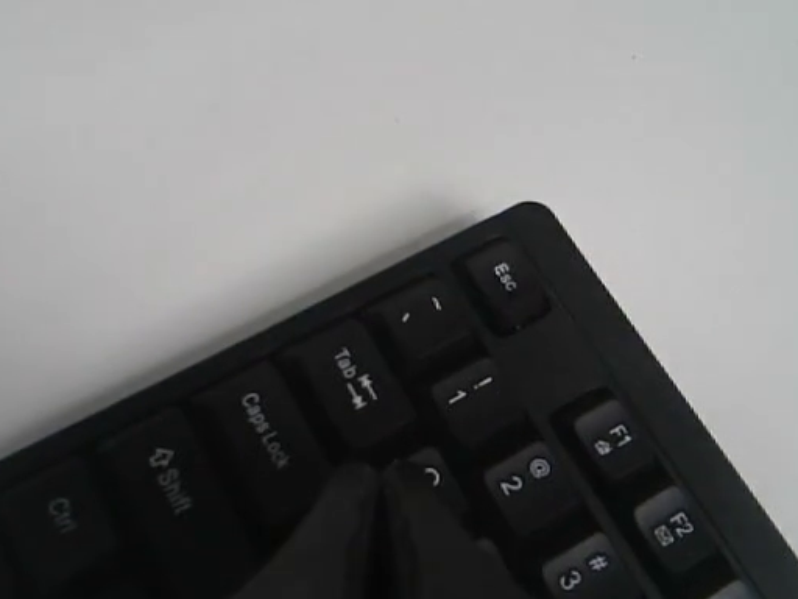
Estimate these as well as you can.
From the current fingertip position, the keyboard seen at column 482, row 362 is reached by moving 2 centimetres to the right, 2 centimetres up and 4 centimetres forward.
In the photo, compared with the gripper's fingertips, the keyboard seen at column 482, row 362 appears higher.
